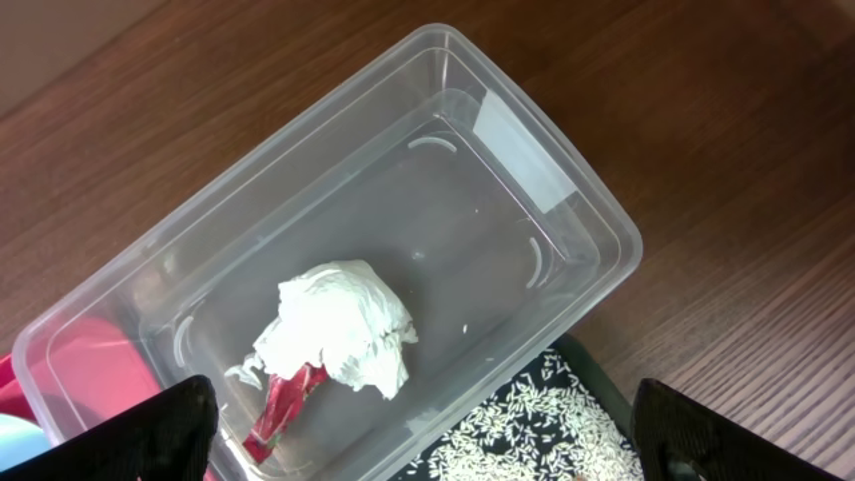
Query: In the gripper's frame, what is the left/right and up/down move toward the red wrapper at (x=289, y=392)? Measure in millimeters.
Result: Left: 94 millimeters, down: 150 millimeters
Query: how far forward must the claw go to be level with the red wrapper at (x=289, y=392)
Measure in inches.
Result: ~6.2 inches
